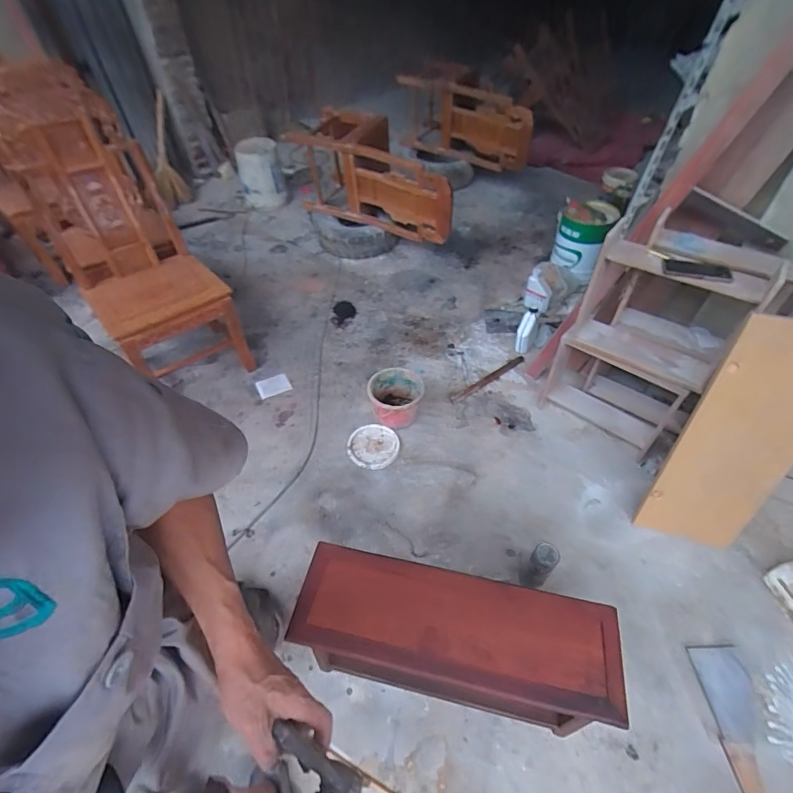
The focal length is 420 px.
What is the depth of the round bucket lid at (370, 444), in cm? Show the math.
Edge pixels: (346, 446), (400, 446)
Actual size ≈ 21.0 cm
Size in the image = 400 − 346 = 54 px
Distance = focal length × actual size ÷ size in the image = 420 × 21.0 ÷ 54 = 163.3 cm
